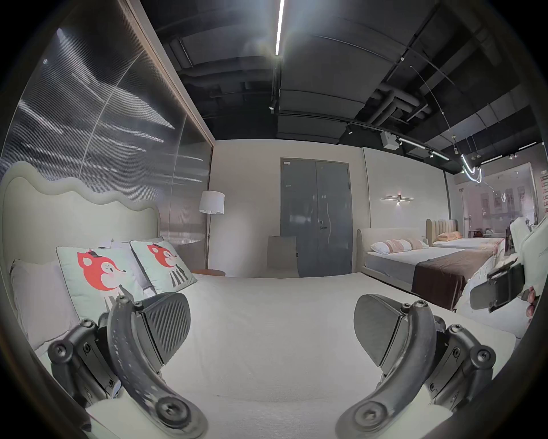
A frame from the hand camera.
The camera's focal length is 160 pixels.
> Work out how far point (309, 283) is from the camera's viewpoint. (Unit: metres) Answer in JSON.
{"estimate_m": 1.154}
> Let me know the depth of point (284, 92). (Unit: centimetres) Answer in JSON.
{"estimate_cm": 179.9}
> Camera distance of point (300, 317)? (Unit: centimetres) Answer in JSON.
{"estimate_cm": 66.1}
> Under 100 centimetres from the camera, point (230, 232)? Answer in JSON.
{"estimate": false}
